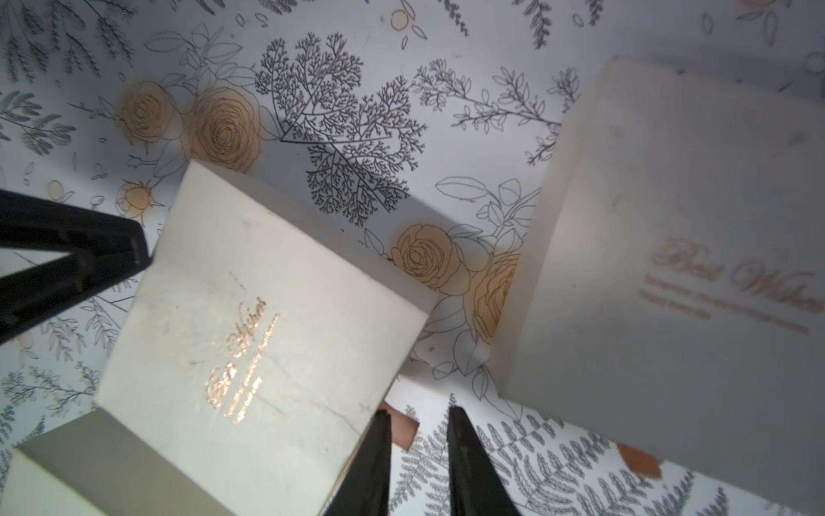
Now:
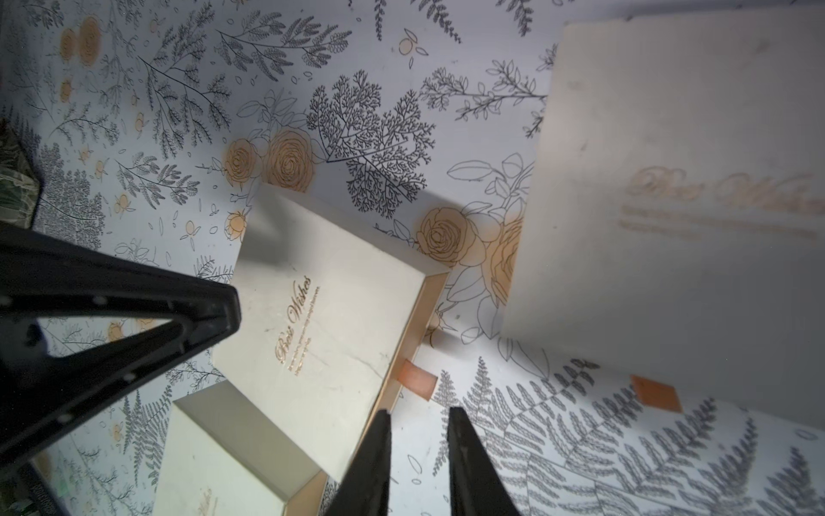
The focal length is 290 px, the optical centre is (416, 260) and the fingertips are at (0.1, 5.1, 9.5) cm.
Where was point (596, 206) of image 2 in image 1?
[618, 269]
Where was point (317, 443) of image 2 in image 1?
[264, 511]
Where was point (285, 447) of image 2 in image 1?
[212, 512]
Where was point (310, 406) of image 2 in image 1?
[255, 464]
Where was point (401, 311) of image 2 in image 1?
[392, 356]
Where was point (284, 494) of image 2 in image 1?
out of view
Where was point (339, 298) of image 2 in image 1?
[307, 331]
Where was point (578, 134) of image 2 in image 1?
[610, 186]
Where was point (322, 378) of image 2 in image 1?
[275, 430]
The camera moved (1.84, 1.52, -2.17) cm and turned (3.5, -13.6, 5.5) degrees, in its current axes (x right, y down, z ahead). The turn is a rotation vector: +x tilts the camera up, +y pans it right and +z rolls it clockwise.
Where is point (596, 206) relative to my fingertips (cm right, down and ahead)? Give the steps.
Same point in image 1: (618, 269)
Lens distortion: small
Corrected for the turn = (618, 269) rotated by (-3.5, 13.6, -5.5) degrees = (745, 263)
Parallax in x = 745 − 596 = 149 px
Pixels from centre = 745 − 416 = 329 px
Depth = (focal length × move right − pixels from centre × move ahead) ÷ parallax = (290 × 1.84 − 329 × (-2.17)) ÷ 149 = (533.6 − (-713.93)) ÷ 149 = 1247.53 ÷ 149 = 8.4 cm
Right of the camera = (x − centre x) × depth ÷ focal length = (596 − 416) × 8.4 ÷ 290 = 5.2 cm
Down from the camera = (y − centre y) × depth ÷ focal length = (206 − 260) × 8.4 ÷ 290 = -1.6 cm
From the fingertips = (right, down, depth) − fingertips = (5.2, -1.6, 8.4) − (0.1, 5.1, 9.5) = (5.1, -6.7, -1.1) cm
Between the fingers? no
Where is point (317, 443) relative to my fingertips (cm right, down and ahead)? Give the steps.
Same point in image 1: (264, 511)
Lens distortion: small
Corrected for the turn = (264, 511) rotated by (-3.5, 13.6, -5.5) degrees = (361, 531)
Parallax in y = 531 − 443 = 88 px
Pixels from centre = 531 − 260 = 271 px
Depth = (focal length × move down − pixels from centre × move ahead) ÷ parallax = (290 × 1.52 − 271 × (-2.17)) ÷ 88 = (440.8 − (-588.07)) ÷ 88 = 1028.87 ÷ 88 = 11.7 cm
Right of the camera ≈ -4.0 cm
Down from the camera ≈ 6.9 cm
From the fingertips = (right, down, depth) − fingertips = (-4.0, 6.9, 11.7) − (0.1, 5.1, 9.5) = (-4.1, 1.8, 2.2) cm
Between the fingers? no
